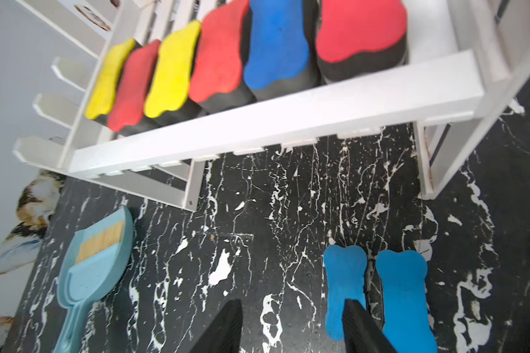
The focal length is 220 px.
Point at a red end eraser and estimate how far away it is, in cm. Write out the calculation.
Pixel: (362, 22)
Endpoints: (317, 35), (406, 35)
Apparent size = 406 - 317 = 89 px
Actual size: about 3.8 cm
Distance = focal length * actual size / apparent size = 220 * 3.8 / 89 = 9.4 cm
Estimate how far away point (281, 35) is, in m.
0.111
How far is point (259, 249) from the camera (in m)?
0.251
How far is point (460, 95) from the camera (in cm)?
8.0
